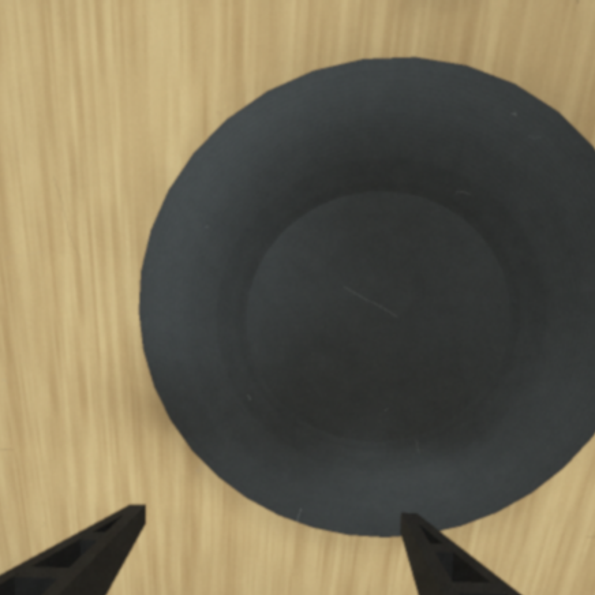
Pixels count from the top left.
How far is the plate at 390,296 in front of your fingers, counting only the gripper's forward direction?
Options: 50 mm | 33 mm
33 mm

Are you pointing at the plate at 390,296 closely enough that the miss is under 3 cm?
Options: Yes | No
No

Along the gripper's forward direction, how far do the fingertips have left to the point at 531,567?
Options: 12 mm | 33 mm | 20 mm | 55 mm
55 mm

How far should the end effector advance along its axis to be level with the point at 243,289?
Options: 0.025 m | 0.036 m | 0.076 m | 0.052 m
0.036 m

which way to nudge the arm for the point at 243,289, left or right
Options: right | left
left

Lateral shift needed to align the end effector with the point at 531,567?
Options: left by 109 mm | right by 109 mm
right by 109 mm

